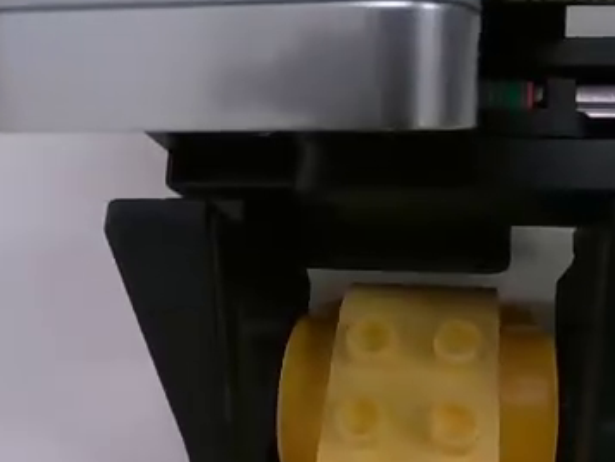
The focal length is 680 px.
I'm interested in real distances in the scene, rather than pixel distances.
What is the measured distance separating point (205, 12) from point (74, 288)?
0.158m

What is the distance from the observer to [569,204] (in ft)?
0.331

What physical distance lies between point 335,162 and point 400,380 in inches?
1.42

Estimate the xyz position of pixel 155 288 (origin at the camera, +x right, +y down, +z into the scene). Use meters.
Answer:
(-0.025, 0.010, 0.115)

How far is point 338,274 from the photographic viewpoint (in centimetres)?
16.1

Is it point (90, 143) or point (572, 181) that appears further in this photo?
point (90, 143)

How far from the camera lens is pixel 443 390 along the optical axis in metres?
0.101

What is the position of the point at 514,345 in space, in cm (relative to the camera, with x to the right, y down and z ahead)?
(3.6, 2.0, 11.1)

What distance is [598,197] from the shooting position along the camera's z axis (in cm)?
9.7

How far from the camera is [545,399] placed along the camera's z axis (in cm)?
10.6

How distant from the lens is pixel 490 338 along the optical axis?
106mm

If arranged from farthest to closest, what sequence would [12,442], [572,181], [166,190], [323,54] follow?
1. [166,190]
2. [12,442]
3. [572,181]
4. [323,54]

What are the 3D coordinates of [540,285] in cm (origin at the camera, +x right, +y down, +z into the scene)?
(6.3, 1.5, 17.6)

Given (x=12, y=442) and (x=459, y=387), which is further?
(x=12, y=442)

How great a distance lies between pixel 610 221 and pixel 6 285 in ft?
0.571

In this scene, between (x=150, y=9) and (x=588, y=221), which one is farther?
(x=588, y=221)

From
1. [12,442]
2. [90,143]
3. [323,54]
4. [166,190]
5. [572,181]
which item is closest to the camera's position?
[323,54]

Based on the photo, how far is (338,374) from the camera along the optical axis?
0.107m

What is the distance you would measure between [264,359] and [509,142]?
0.190 feet

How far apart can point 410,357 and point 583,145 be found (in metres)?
0.042

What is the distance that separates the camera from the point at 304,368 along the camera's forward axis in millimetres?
120

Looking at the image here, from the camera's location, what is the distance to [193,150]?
0.118 m
